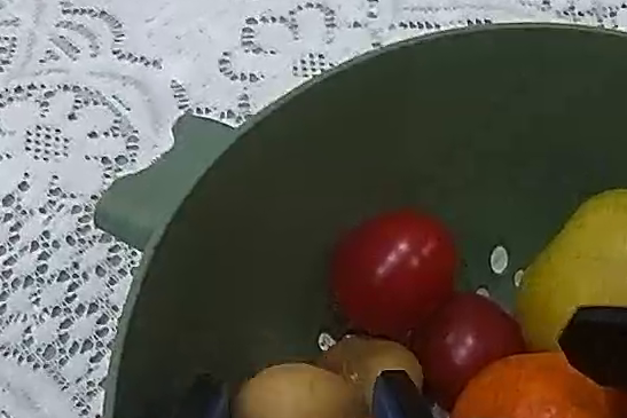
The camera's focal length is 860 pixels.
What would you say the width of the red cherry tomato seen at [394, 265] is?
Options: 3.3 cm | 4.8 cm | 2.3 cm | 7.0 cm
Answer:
3.3 cm
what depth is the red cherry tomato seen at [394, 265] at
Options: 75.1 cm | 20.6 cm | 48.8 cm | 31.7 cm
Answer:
20.6 cm
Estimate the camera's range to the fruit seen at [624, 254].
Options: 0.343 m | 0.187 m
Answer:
0.187 m
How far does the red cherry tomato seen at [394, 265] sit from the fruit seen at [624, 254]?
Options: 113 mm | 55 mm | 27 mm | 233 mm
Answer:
55 mm
